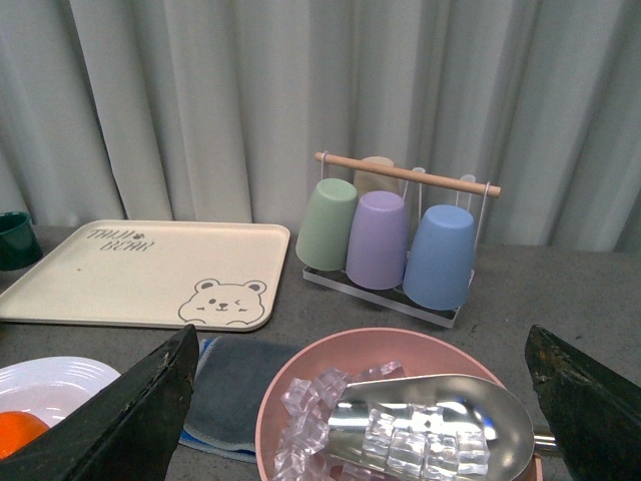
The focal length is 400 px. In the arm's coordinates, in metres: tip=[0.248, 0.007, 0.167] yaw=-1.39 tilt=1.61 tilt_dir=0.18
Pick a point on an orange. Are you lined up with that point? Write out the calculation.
Orange: at (15, 431)
Spot straight below the gripper: below the image
Error right in the image: about -0.265 m
Error up in the image: about 0.140 m
Image right, in the arm's axes = (cos(yaw), sin(yaw)) = (cos(-1.39), sin(-1.39)) = (0.180, -0.984)
Image up, in the arm's axes = (-sin(yaw), cos(yaw)) = (0.984, 0.180)
Move = error right * image right + error up * image up = -0.265 * (0.180, -0.984) + 0.140 * (0.984, 0.180) = (0.090, 0.286) m
Target = tip + move = (0.248, 0.007) + (0.090, 0.286) = (0.338, 0.293) m
Length of the move = sqrt(0.090^2 + 0.286^2) = 0.300 m
Lined up (within 0.02 m)? 0.300 >= 0.02, so no
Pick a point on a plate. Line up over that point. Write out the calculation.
Plate: at (45, 382)
Spot straight below the gripper: below the image
Error right in the image: about -0.301 m
Error up in the image: about 0.220 m
Image right, in the arm's axes = (cos(yaw), sin(yaw)) = (cos(-1.39), sin(-1.39)) = (0.180, -0.984)
Image up, in the arm's axes = (-sin(yaw), cos(yaw)) = (0.984, 0.180)
Move = error right * image right + error up * image up = -0.301 * (0.180, -0.984) + 0.220 * (0.984, 0.180) = (0.162, 0.336) m
Target = tip + move = (0.248, 0.007) + (0.162, 0.336) = (0.410, 0.343) m
Length of the move = sqrt(0.162^2 + 0.336^2) = 0.373 m
Lined up already (within 0.02 m)? 0.373 >= 0.02, so no
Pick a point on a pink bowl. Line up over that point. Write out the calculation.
Pink bowl: at (331, 367)
Spot straight below the gripper: below the image
Error right in the image: about -0.004 m
Error up in the image: about 0.191 m
Image right, in the arm's axes = (cos(yaw), sin(yaw)) = (cos(-1.39), sin(-1.39)) = (0.180, -0.984)
Image up, in the arm's axes = (-sin(yaw), cos(yaw)) = (0.984, 0.180)
Move = error right * image right + error up * image up = -0.004 * (0.180, -0.984) + 0.191 * (0.984, 0.180) = (0.187, 0.038) m
Target = tip + move = (0.248, 0.007) + (0.187, 0.038) = (0.435, 0.045) m
Length of the move = sqrt(0.187^2 + 0.038^2) = 0.191 m
Lined up already (within 0.02 m)? 0.191 >= 0.02, so no
